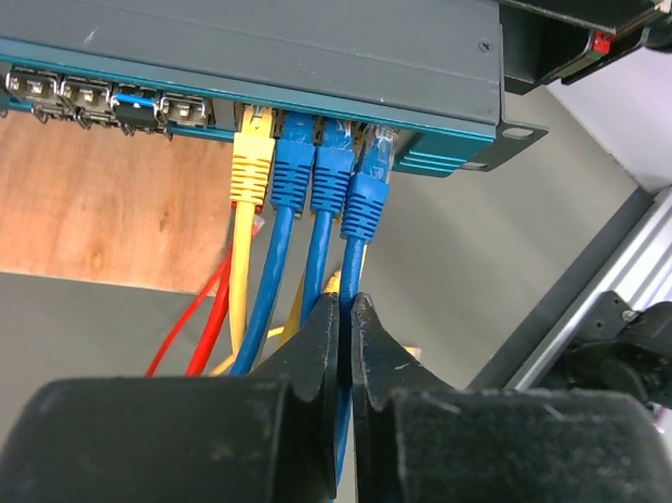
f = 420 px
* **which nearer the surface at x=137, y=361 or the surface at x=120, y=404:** the surface at x=120, y=404
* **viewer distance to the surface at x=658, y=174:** 57.9cm
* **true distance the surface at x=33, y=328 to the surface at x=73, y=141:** 17.6cm
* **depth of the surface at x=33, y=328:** 36.8cm
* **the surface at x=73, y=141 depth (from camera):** 40.4cm
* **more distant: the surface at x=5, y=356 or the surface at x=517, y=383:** the surface at x=517, y=383
